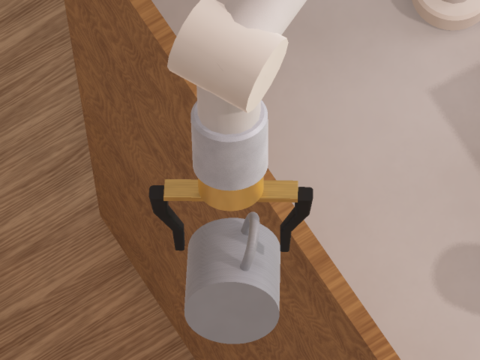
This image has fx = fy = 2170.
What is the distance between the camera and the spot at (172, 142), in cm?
258
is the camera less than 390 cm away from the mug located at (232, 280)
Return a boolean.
true
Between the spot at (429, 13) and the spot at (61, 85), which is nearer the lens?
spot at (429, 13)
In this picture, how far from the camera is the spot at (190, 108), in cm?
237
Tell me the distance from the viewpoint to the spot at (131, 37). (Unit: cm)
245
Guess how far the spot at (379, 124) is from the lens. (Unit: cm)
251
